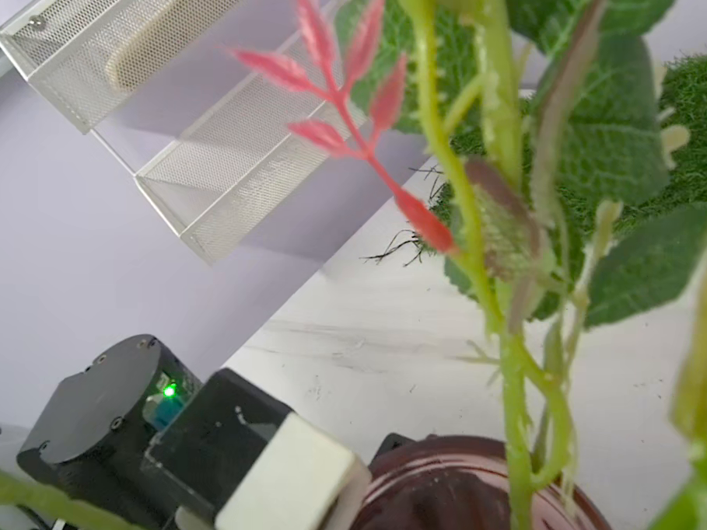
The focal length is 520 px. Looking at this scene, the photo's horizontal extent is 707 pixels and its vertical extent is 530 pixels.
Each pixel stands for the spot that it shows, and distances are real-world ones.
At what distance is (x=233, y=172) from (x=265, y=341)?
20.4cm

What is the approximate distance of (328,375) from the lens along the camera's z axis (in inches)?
22.29

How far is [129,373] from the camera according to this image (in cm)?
21.3

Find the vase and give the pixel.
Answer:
[456, 462]

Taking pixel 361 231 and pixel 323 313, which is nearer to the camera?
pixel 323 313

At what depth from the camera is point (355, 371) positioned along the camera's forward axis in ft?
1.793

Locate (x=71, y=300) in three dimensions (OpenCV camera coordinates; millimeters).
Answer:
(-346, 43, 661)

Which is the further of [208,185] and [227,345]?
[227,345]

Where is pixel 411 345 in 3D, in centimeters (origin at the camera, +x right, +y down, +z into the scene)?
(5.9, 7.7, 52.3)

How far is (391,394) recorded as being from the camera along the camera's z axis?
49.3 cm

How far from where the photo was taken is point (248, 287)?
75.0 centimetres

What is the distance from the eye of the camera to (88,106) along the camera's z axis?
49.4cm

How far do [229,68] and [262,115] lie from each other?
0.074 m

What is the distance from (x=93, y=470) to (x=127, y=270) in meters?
0.523

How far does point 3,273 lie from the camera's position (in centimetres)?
62.4

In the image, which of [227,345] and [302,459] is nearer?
[302,459]

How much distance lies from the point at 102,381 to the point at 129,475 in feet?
0.130

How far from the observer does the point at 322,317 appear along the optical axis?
2.132 ft
